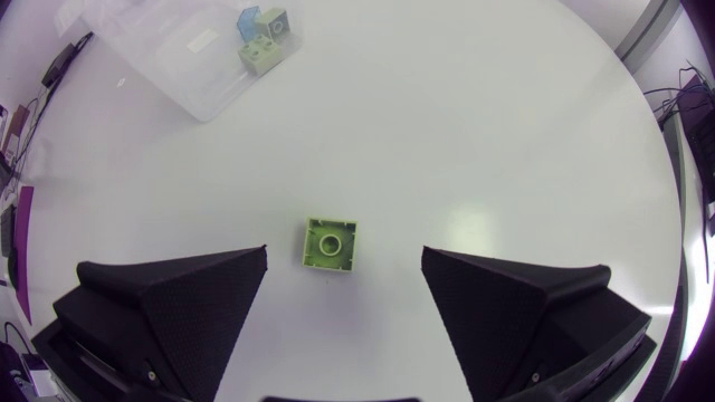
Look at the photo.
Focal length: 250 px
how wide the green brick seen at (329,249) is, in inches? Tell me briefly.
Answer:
The real-world width of the green brick seen at (329,249) is close to 1.2 inches.
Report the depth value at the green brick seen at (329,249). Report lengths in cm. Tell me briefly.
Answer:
The distance between the lens and the green brick seen at (329,249) is 15.7 centimetres.
